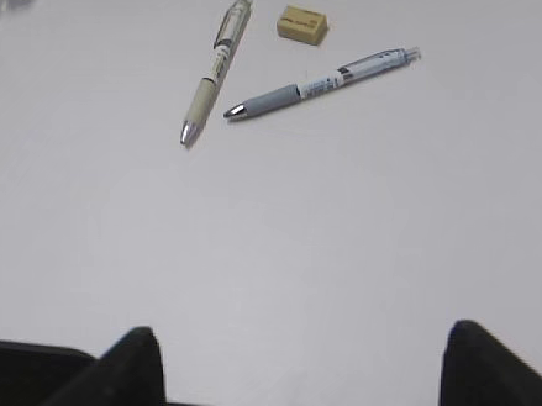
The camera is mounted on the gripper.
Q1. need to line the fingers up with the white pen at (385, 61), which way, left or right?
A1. Right

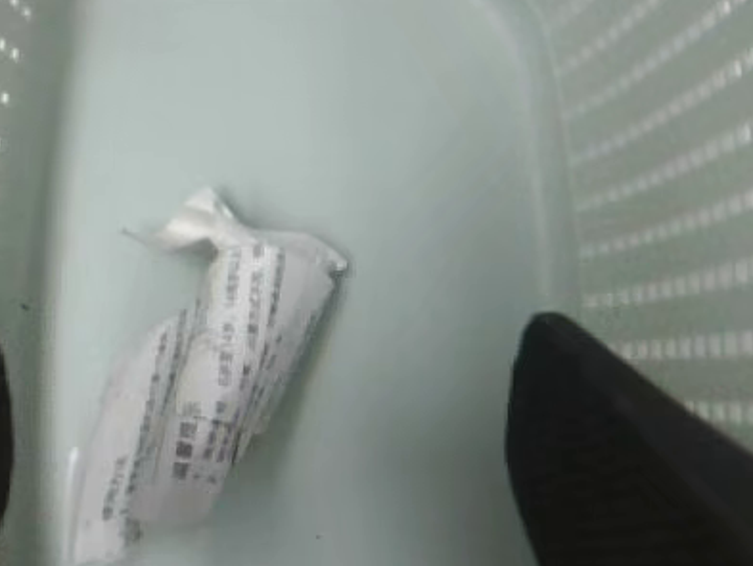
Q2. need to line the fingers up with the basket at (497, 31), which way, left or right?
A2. Right

